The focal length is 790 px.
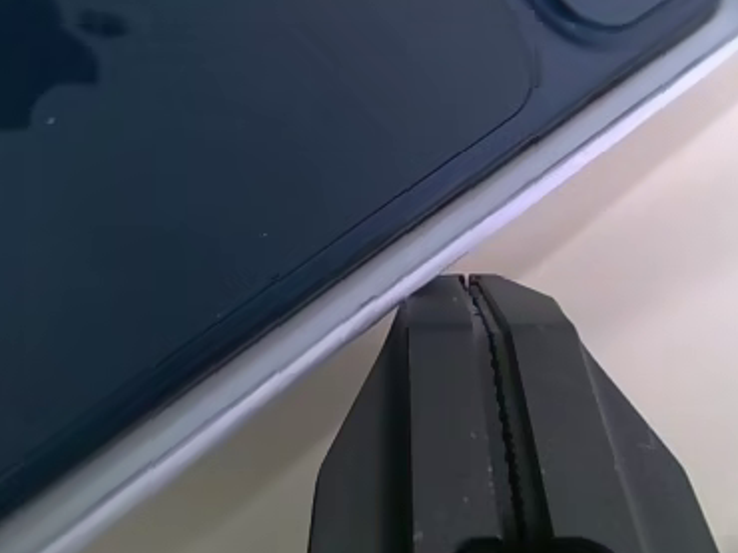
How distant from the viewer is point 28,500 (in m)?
0.078

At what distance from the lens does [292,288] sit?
86 millimetres

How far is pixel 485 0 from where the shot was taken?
97mm

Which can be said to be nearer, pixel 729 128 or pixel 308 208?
pixel 308 208

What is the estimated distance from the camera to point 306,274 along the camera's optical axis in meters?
0.086

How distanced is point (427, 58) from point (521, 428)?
0.155 ft

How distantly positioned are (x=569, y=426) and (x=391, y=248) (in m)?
0.033

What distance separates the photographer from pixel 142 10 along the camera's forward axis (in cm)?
8.7

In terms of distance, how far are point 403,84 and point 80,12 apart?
3.7cm

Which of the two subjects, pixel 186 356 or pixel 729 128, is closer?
pixel 186 356

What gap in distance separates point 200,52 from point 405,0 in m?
0.026

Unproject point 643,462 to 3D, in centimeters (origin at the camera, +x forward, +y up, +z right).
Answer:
(6.6, -1.6, 2.3)

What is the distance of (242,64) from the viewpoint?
88 millimetres

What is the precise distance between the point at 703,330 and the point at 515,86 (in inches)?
2.09

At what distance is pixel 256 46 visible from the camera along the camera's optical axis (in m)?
0.088

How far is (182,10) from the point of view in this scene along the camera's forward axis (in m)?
0.087

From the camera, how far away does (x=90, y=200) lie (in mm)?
82

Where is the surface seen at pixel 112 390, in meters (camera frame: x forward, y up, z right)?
(0.079, -0.011, -0.025)

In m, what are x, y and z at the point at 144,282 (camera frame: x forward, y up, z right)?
(0.082, -0.001, -0.023)

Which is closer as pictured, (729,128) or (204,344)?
(204,344)
